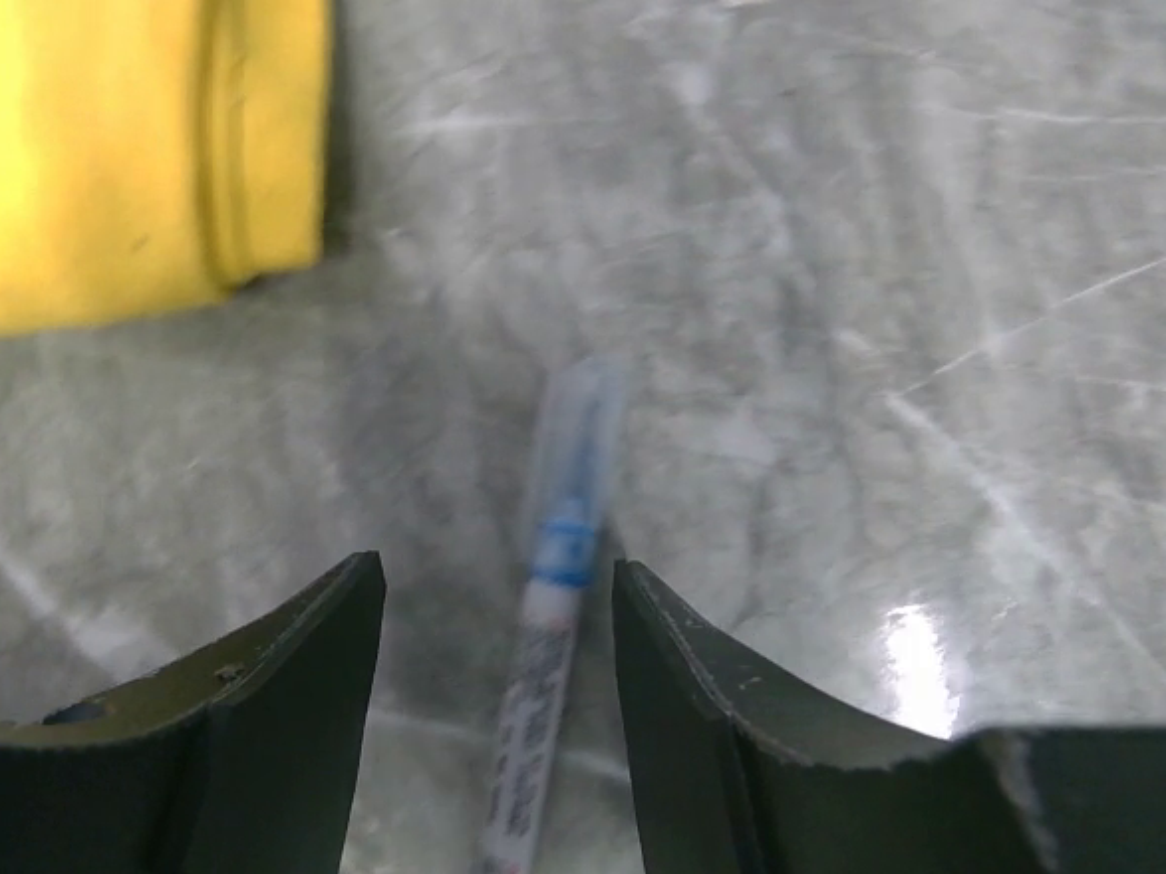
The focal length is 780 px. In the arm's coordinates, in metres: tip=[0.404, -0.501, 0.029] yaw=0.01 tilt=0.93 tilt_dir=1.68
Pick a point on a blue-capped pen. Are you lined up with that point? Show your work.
Blue-capped pen: pixel (551, 636)
Where the gripper would land if it went straight down: (503, 571)
Error right in the image ~ 0.010 m
Error up in the image ~ -0.012 m
Image right, in the arm's axes = (cos(yaw), sin(yaw)) = (cos(0.01), sin(0.01)) = (1.000, 0.010)
Image up, in the arm's axes = (-sin(yaw), cos(yaw)) = (-0.010, 1.000)
Move = error right * image right + error up * image up = 0.010 * (1.000, 0.010) + (-0.012) * (-0.010, 1.000) = (0.010, -0.012) m
Target = tip + move = (0.404, -0.501) + (0.010, -0.012) = (0.414, -0.513) m
Distance to move = sqrt(0.010**2 + (-0.012)**2) = 0.016 m
Lined up (within 0.02 m)? 0.016 < 0.02, so yes
